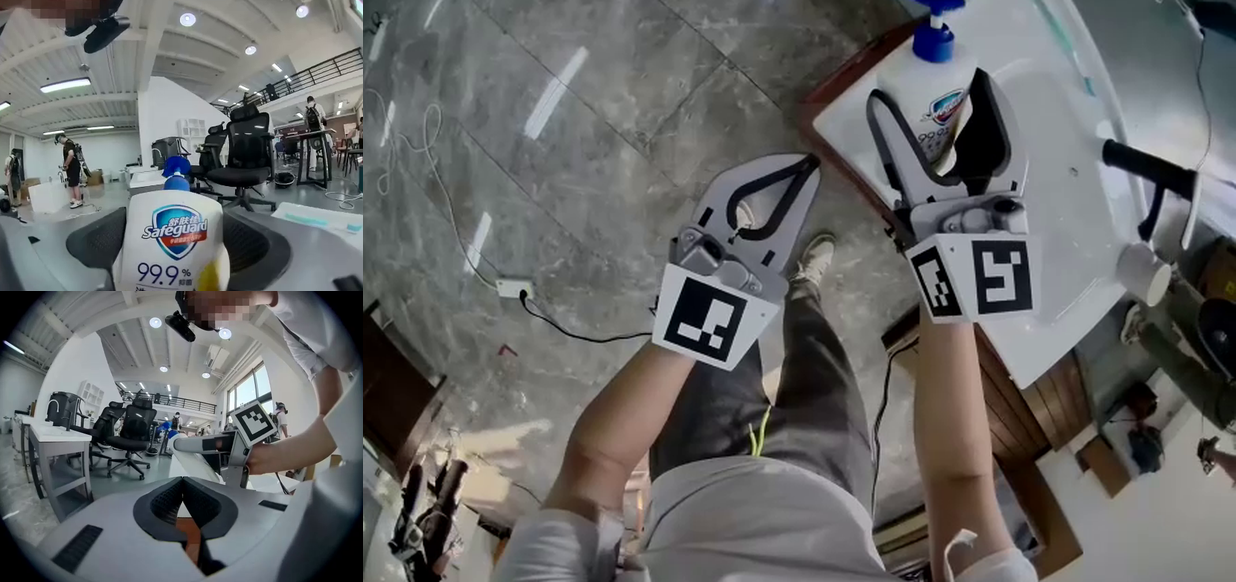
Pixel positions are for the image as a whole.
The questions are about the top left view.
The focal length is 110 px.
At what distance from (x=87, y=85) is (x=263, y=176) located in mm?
3770

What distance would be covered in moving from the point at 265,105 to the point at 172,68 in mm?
5277

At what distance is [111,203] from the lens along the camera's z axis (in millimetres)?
2165

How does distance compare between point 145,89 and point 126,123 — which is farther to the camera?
point 126,123

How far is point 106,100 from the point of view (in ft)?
9.173

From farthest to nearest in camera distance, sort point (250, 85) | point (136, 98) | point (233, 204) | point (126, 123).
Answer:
point (250, 85) > point (126, 123) > point (136, 98) > point (233, 204)

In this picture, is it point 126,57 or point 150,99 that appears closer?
point 126,57

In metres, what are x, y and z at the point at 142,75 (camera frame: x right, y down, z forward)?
(-0.781, -1.502, 2.121)

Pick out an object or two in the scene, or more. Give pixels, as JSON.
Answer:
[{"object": "bottle", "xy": [172, 267]}]

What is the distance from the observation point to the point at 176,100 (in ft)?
12.810

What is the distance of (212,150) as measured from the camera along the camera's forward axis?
125.6 cm

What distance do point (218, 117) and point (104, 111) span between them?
15.086ft

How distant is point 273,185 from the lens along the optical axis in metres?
1.684

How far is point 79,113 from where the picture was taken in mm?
3176

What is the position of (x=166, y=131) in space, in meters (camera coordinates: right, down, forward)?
(-0.459, -0.455, 3.566)

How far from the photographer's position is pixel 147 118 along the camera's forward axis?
2.737 meters

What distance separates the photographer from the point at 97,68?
1790 mm

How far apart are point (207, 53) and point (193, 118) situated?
4282 mm
